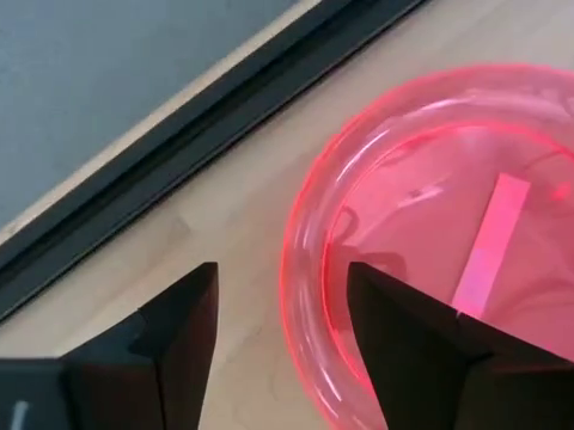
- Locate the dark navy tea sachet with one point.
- The camera can't see the dark navy tea sachet from here.
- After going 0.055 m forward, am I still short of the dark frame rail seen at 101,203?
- Nope.
